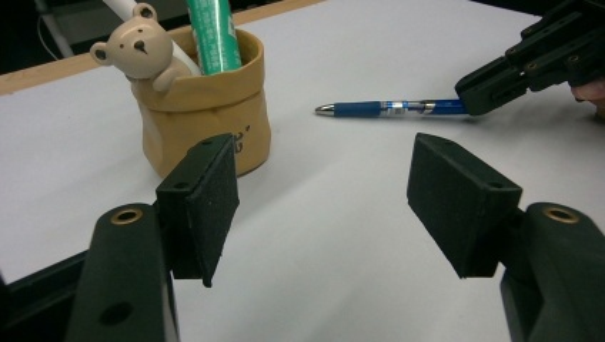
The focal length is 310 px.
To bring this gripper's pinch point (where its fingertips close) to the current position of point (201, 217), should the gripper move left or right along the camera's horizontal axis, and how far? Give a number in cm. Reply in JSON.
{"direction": "left", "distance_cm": 3.4}

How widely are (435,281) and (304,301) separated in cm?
6.9

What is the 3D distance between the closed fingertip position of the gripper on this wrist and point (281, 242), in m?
0.079

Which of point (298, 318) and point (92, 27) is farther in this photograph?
point (92, 27)

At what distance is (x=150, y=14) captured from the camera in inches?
5.68

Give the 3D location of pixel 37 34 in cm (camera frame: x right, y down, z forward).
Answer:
(-110.9, -57.4, 129.1)

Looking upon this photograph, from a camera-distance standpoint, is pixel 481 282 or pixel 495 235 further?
pixel 481 282

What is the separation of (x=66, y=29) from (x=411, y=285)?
1693 millimetres

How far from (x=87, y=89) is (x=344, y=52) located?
26.8cm

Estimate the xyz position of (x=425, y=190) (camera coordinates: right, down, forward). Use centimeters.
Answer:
(3.9, 0.6, 9.8)

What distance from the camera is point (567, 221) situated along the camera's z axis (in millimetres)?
68

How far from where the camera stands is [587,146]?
0.238 metres

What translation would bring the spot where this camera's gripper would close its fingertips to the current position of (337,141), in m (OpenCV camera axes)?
(0.017, -0.025, 0.130)

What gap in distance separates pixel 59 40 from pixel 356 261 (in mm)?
1639

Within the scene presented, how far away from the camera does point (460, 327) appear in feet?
0.473

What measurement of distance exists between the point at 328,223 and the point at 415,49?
0.276 m

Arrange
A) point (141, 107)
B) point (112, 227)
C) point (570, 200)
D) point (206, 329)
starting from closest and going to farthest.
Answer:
point (112, 227) < point (206, 329) < point (141, 107) < point (570, 200)

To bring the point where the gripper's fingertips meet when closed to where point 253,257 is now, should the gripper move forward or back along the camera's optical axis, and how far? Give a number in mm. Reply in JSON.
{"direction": "forward", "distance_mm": 58}

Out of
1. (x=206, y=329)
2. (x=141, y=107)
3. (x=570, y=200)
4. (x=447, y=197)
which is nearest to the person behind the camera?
(x=447, y=197)

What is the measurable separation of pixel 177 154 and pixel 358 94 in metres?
0.178

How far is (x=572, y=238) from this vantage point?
0.062 m

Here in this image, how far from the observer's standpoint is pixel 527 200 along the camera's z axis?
20.0 centimetres

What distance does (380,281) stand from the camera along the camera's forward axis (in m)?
0.160

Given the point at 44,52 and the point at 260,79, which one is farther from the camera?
the point at 44,52

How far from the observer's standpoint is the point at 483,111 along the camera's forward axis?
240 mm

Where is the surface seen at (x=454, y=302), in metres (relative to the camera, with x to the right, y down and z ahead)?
(0.075, 0.065, 0.152)

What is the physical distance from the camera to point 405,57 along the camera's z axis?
0.347 m
